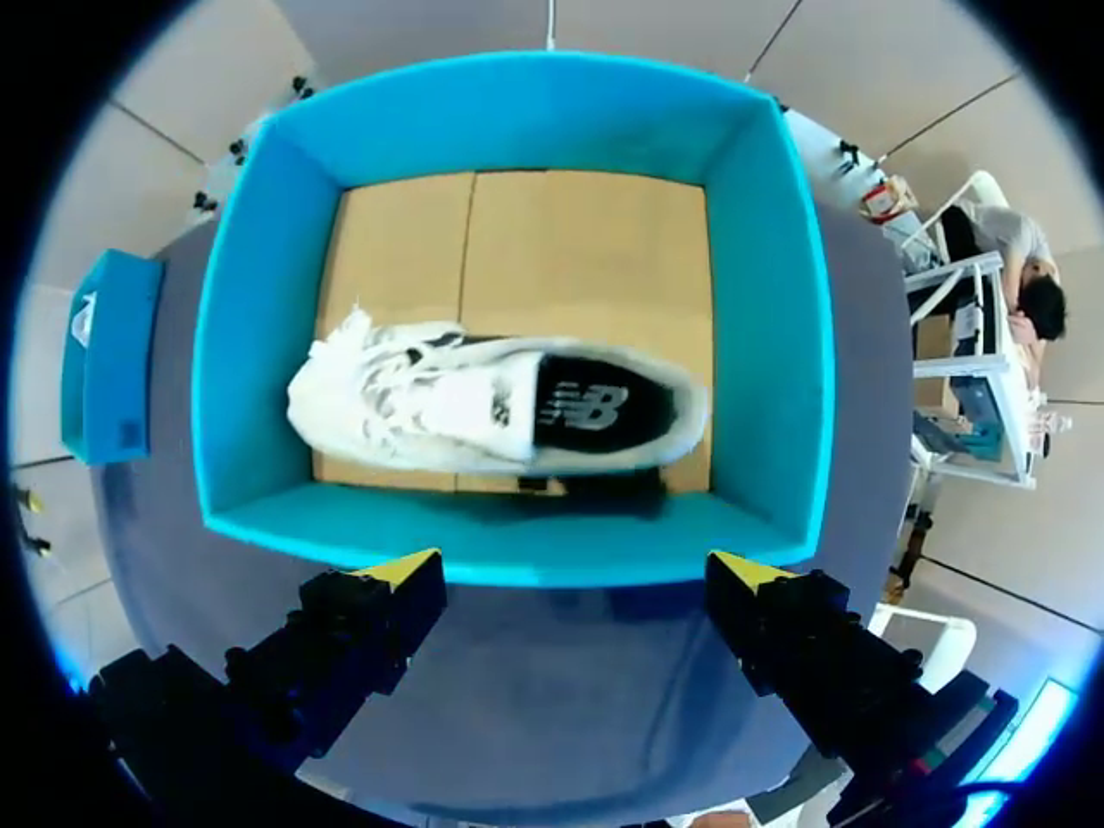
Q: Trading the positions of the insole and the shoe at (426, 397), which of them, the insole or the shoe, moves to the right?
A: the shoe
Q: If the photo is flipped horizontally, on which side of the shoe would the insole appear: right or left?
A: left
